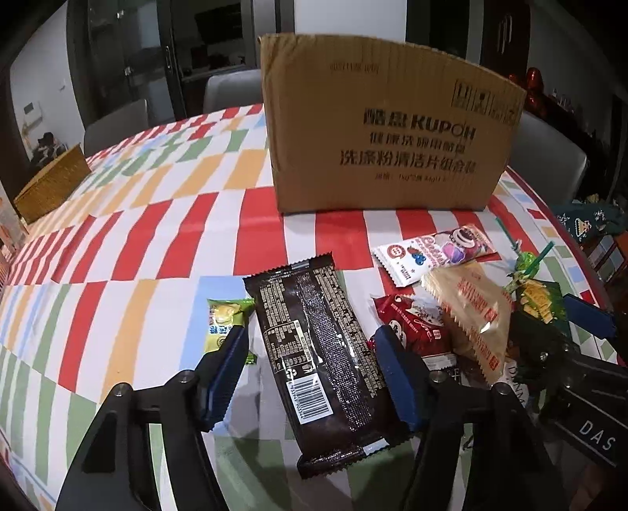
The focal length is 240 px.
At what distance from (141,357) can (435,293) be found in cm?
18.2

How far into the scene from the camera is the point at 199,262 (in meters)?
0.180

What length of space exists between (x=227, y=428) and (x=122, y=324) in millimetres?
117

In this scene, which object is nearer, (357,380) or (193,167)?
(357,380)

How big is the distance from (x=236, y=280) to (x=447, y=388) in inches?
5.78

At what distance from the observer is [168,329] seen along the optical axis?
0.142 meters

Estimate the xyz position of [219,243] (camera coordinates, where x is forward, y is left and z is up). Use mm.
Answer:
(192, 76, 20)

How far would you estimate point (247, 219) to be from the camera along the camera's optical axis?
0.210m

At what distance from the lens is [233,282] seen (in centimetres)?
16.7

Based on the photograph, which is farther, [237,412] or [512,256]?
[512,256]

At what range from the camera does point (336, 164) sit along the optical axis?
0.172 m

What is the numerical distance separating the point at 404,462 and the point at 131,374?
0.581ft

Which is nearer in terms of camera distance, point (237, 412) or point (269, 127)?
point (237, 412)

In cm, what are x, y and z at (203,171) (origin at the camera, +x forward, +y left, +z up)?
(28.1, 14.3, 12.8)

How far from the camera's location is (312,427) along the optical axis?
96 millimetres

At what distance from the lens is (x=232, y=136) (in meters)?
0.361

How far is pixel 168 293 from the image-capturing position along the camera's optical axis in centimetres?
16.1

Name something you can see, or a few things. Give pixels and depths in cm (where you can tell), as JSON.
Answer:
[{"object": "woven basket box", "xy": [51, 184]}, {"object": "long dark brown packet", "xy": [318, 354], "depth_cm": 11.9}, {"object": "brown cardboard box", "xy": [389, 137], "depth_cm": 15.5}, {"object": "small green candy", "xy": [226, 322]}]
